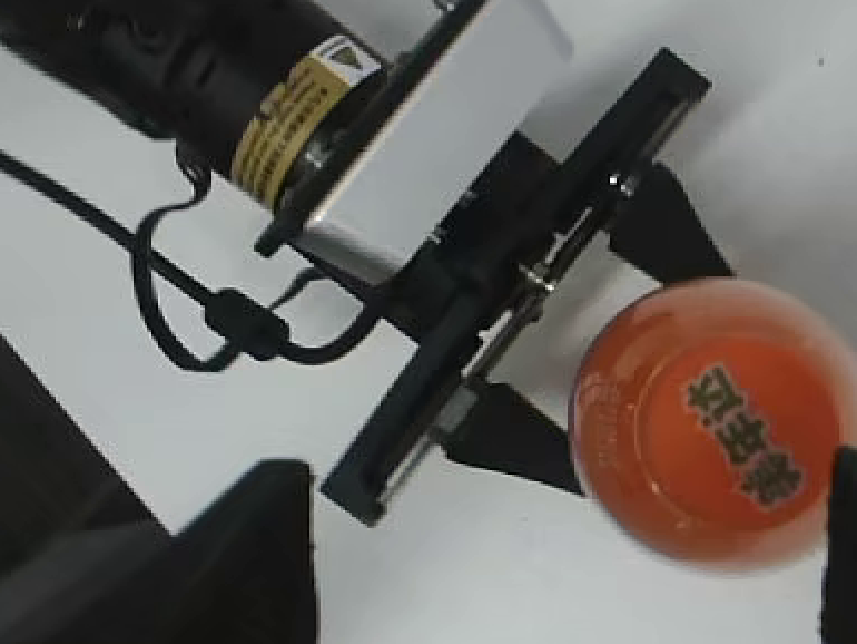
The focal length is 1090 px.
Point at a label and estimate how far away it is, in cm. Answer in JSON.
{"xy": [297, 105], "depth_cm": 28.6}
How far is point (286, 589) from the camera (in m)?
0.11
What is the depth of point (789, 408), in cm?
15.0
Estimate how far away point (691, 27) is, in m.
0.41
